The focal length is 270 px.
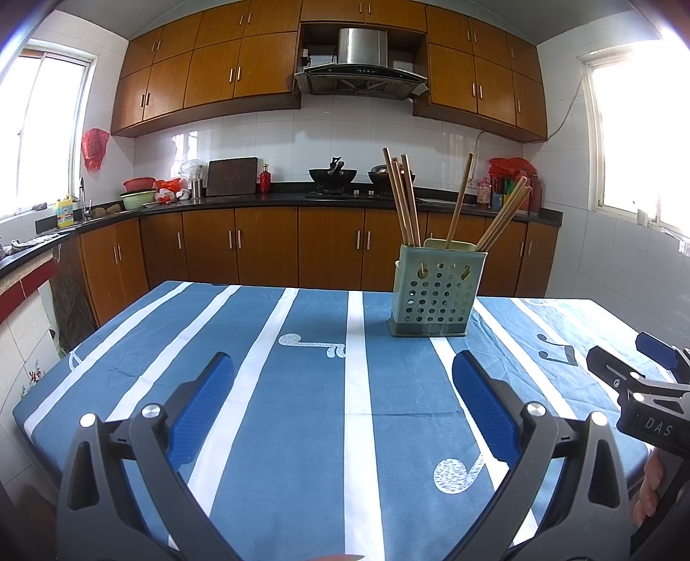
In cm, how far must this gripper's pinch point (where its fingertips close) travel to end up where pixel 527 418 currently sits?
9.2

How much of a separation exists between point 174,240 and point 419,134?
1969mm

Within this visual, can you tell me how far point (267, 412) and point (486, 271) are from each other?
1.750m

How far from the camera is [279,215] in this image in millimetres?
1450

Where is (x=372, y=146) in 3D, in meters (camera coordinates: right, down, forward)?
(0.217, -1.050, 1.854)

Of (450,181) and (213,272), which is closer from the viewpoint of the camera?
(213,272)

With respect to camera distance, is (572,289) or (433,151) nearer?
(572,289)

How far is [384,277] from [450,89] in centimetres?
141.8

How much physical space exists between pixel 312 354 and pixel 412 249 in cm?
19.6

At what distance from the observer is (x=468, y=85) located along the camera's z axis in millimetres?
1357

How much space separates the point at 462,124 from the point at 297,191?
147.7 cm

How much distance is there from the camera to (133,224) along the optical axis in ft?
4.386

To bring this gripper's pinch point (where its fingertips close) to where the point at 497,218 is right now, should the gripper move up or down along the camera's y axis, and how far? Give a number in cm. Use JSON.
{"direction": "up", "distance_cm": 12.4}

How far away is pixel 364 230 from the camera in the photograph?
4.951 ft

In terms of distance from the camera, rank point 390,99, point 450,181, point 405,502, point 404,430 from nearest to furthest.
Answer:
point 405,502 → point 404,430 → point 390,99 → point 450,181

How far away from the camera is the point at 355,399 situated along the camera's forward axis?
0.273 metres

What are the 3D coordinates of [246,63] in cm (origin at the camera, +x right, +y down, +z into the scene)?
(-66.4, -148.0, 124.8)

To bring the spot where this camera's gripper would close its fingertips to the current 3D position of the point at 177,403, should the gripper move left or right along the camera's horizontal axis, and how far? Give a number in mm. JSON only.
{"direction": "left", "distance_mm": 57}

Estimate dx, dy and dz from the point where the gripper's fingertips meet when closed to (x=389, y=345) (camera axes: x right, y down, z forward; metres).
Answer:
(0.066, 0.058, 0.246)

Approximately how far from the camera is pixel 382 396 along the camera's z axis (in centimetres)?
27.7

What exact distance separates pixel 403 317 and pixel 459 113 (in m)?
1.876

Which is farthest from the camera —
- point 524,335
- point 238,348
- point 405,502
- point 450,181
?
point 450,181

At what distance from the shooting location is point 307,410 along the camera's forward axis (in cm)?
25.2

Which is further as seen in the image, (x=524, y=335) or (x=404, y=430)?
(x=524, y=335)

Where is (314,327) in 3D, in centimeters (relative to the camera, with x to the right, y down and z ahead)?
(-4.8, 7.3, 41.5)

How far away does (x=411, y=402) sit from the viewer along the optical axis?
0.267 m

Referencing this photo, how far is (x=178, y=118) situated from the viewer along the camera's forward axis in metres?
1.475
